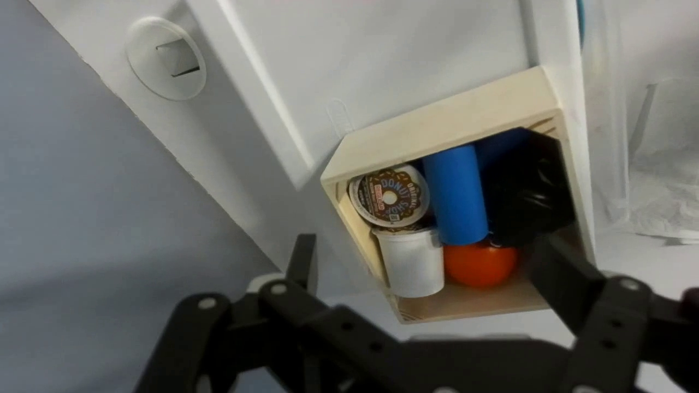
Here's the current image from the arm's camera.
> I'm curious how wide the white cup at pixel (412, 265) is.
3.9cm
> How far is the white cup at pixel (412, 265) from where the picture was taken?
25.2cm
